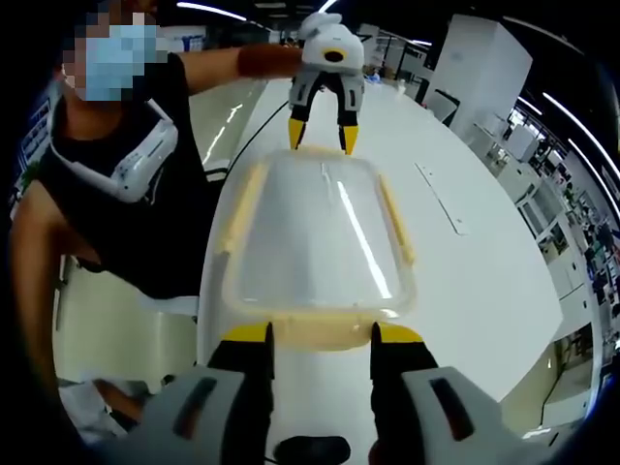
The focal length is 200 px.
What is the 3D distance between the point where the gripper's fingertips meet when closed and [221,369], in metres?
0.086

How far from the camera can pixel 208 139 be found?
6.586 ft

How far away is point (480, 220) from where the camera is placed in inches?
19.73

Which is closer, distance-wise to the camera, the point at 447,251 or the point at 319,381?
the point at 319,381

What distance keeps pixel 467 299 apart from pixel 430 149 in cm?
64.6

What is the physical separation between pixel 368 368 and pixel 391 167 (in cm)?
52.9

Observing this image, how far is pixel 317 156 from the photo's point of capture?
0.253 metres

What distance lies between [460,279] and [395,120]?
2.721 feet

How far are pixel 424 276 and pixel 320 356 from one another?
0.809 ft

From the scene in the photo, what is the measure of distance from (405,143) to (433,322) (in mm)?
657

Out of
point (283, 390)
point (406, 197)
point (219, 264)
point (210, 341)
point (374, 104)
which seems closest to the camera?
point (283, 390)

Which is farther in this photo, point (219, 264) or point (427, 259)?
point (427, 259)

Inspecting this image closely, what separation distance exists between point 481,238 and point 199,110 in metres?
3.829

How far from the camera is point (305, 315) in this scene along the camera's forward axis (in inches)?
4.76

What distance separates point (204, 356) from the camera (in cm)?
22.5

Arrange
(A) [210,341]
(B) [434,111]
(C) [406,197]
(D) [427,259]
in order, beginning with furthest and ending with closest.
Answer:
(B) [434,111], (C) [406,197], (D) [427,259], (A) [210,341]

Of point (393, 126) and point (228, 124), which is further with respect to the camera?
point (228, 124)

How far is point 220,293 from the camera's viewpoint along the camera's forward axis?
287 millimetres

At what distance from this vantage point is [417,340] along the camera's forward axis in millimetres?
79

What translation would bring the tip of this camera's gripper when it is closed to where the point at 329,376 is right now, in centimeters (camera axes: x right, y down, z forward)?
(0.2, 14.3, 11.1)

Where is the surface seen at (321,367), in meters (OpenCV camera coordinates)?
(0.001, 0.186, 0.245)

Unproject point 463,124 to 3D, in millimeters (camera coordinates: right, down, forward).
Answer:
(1993, -1546, 2014)

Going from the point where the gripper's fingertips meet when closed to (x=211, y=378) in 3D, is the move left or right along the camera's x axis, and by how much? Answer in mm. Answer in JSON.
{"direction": "left", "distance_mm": 48}

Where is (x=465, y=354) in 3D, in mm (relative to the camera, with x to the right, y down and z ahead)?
(276, 226, 266)

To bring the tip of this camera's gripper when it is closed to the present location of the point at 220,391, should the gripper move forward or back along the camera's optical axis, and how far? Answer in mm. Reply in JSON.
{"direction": "back", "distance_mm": 84}

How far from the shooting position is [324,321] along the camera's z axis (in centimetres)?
11.7

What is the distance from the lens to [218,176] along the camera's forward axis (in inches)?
28.16
